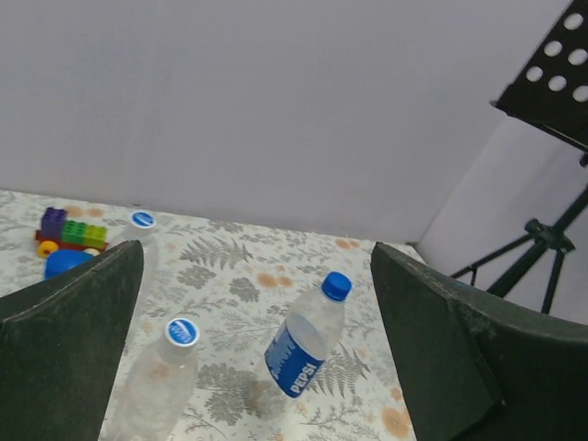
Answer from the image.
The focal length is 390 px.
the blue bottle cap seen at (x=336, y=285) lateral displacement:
right by 8 centimeters
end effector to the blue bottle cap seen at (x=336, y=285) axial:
12 centimeters
